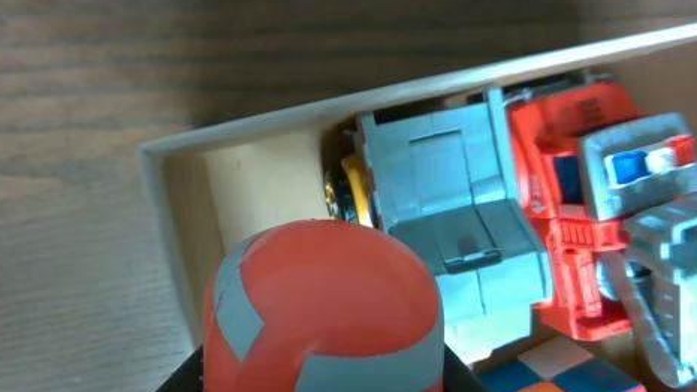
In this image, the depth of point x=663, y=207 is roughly 14.9 centimeters.
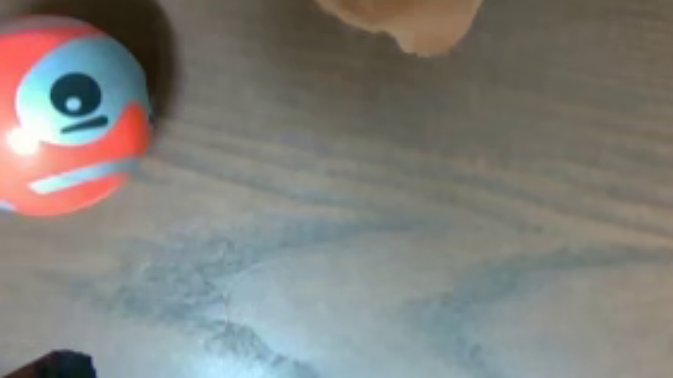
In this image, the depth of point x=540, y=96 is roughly 27.4 centimeters.
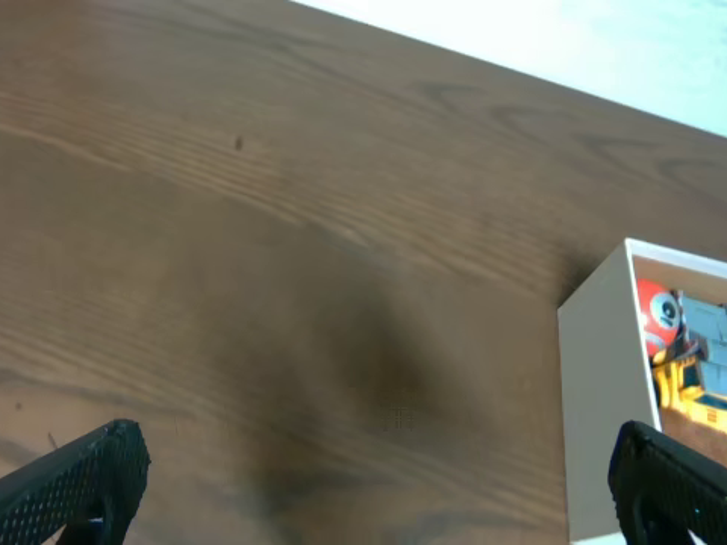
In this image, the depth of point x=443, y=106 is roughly 55.9 centimeters.
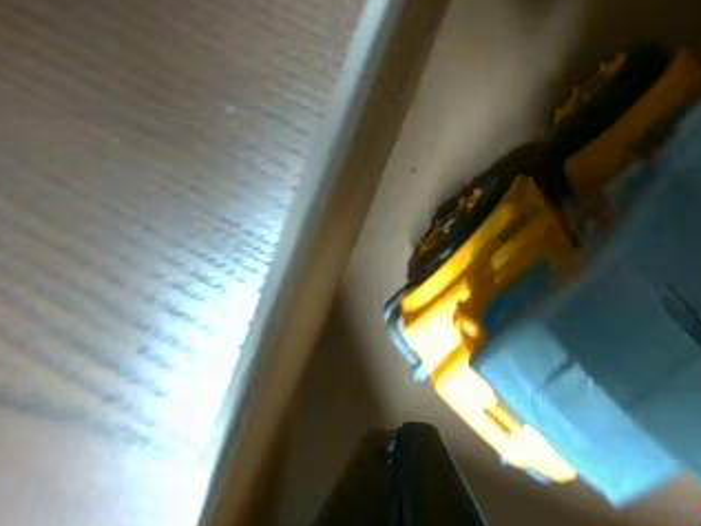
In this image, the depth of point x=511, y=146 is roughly 17.5 centimeters.
